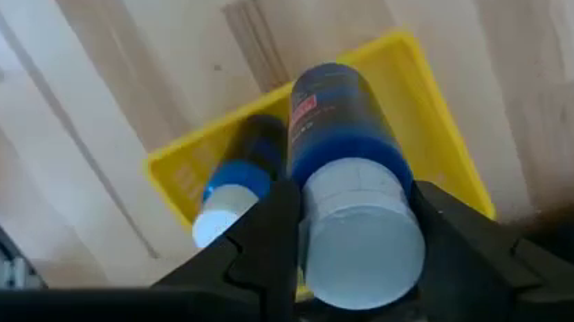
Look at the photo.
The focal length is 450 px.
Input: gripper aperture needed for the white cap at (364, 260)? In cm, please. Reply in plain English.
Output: In reality, the white cap at (364, 260) is 2.2 centimetres wide.
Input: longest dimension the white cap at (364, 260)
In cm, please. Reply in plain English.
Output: The longest visible dimension of the white cap at (364, 260) is 3.2 centimetres.
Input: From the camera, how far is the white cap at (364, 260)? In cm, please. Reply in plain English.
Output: The photo places the white cap at (364, 260) at a depth of 9.1 centimetres.
